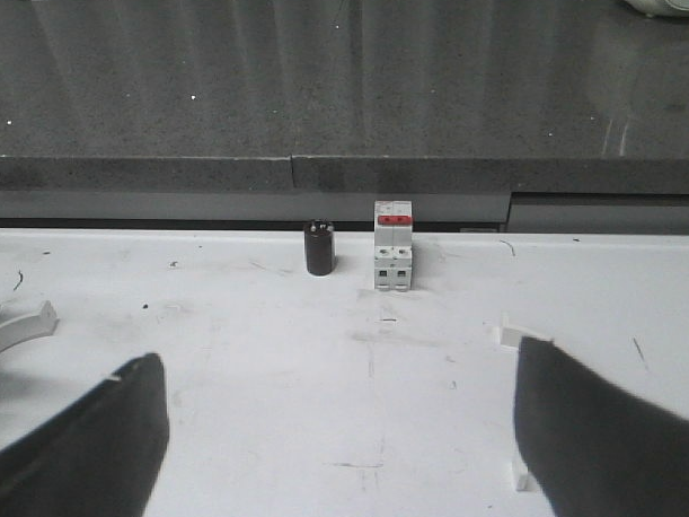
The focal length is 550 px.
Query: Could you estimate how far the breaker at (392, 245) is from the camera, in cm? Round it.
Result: 53 cm
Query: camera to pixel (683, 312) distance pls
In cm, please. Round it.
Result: 51 cm
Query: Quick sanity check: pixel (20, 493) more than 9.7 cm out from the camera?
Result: no
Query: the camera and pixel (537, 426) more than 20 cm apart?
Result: no
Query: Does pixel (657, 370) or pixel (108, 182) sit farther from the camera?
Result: pixel (108, 182)
